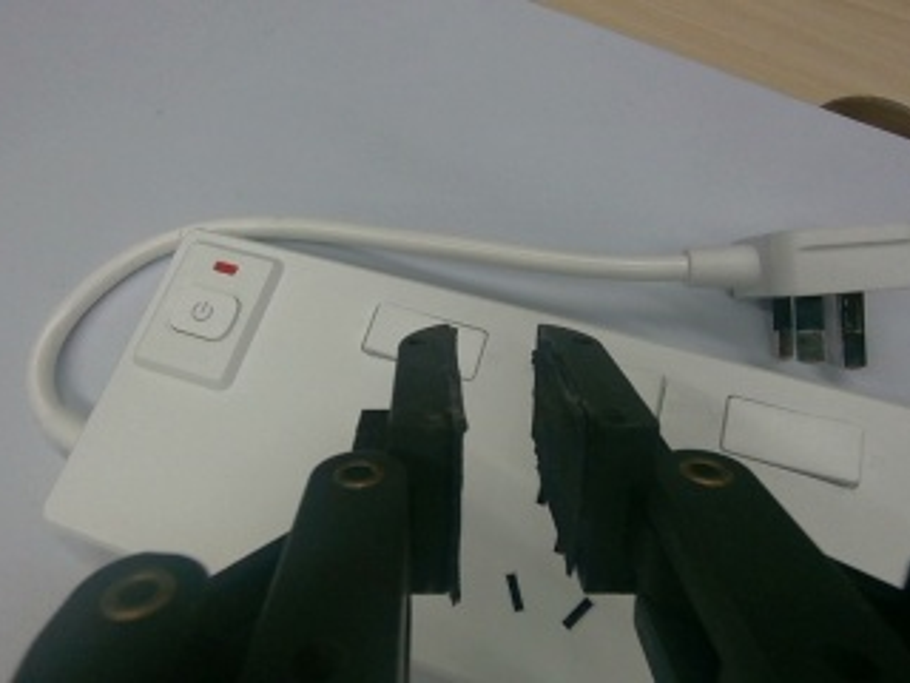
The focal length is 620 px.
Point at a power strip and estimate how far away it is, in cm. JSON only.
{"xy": [254, 368], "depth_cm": 15.7}
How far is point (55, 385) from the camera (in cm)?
18.7
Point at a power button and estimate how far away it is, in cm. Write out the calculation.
Pixel: (203, 308)
Opposite edges: (197, 337), (211, 291)
Size in the image = sqrt((211 - 197)^2 + (337 - 291)^2) = 48 px
Actual size: about 1.3 cm
Depth = focal length * actual size / size in the image = 620 * 1.3 / 48 = 16.8 cm
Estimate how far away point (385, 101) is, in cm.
22.1
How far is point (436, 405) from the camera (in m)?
0.08
